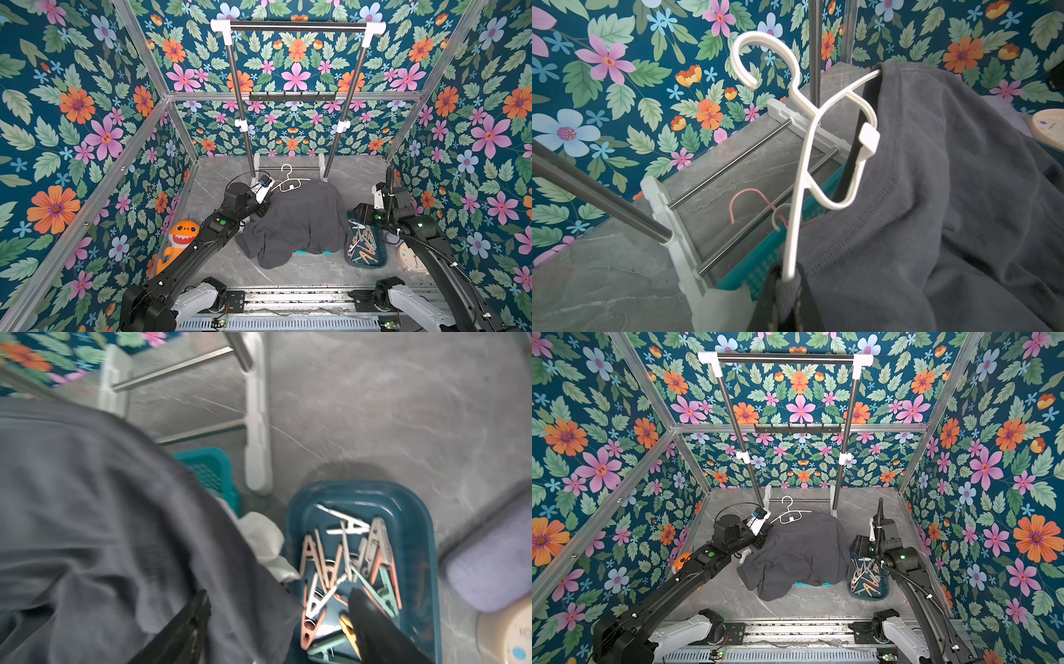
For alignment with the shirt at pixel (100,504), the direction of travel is left.
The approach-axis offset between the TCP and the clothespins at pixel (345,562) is thirteen centimetres.
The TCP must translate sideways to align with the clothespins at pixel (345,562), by ten centimetres to the right.
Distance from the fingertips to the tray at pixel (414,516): twenty-one centimetres.
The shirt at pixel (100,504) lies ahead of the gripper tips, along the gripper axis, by five centimetres.
